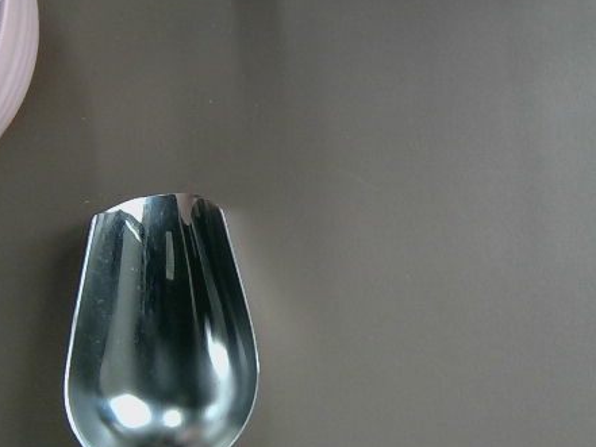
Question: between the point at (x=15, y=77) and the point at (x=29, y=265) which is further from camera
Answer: My answer is the point at (x=29, y=265).

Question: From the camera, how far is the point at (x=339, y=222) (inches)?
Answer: Its depth is about 13.8 inches.

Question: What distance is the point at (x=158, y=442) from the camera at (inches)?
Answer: Its depth is about 12.6 inches.

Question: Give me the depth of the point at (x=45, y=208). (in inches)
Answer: 14.3 inches.

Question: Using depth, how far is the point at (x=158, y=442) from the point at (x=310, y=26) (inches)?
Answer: Around 9.4 inches.

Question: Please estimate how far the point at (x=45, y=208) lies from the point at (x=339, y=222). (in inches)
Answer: Somewhere around 6.5 inches.

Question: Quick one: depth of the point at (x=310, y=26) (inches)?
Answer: Maybe 14.0 inches.

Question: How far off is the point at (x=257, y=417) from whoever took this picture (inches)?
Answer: Approximately 13.8 inches.

